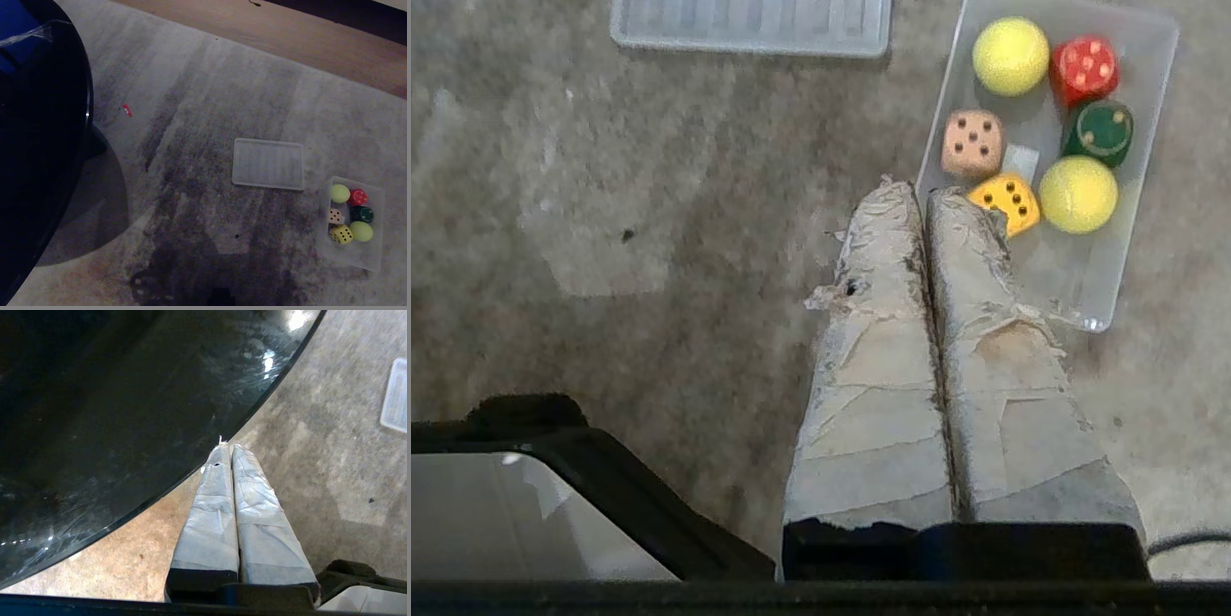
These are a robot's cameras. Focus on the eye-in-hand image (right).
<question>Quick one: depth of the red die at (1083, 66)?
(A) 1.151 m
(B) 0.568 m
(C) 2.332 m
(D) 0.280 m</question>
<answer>B</answer>
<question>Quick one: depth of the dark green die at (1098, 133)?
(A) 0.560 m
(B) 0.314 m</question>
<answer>A</answer>
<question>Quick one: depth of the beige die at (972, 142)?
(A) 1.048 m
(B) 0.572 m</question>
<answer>B</answer>
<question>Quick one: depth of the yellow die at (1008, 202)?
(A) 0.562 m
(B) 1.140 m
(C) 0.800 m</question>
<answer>A</answer>
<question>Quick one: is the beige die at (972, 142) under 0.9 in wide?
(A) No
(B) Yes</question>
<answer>A</answer>
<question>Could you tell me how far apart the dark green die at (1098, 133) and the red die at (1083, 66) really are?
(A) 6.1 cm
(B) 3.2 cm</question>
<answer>A</answer>
